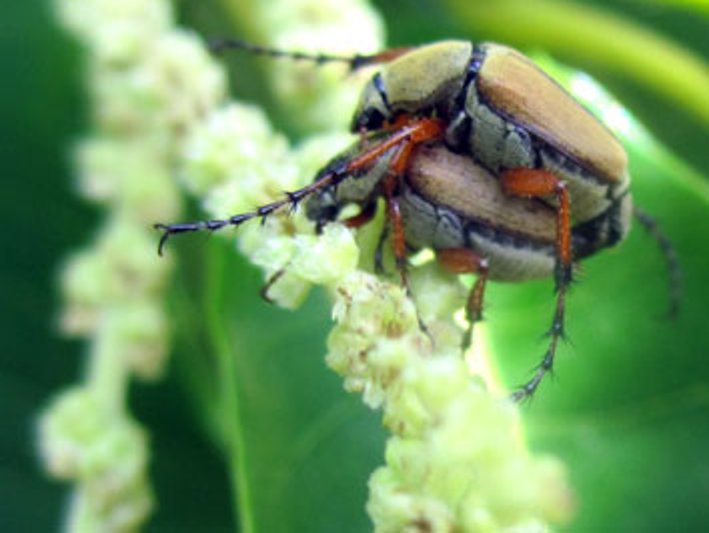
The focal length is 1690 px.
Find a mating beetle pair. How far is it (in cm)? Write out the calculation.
Location: (473, 173)
Edge pixels: (221, 45), (669, 245)
Size in pixels = sqrt((669 - 221)^2 + (245 - 45)^2) = 491 px
Actual size ≈ 1.6 cm
Distance from the camera = focal length * actual size / size in pixels = 1690 * 1.6 / 491 = 5.5 cm
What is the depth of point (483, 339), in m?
0.055
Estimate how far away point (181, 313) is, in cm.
7.1
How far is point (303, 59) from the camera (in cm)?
6.0
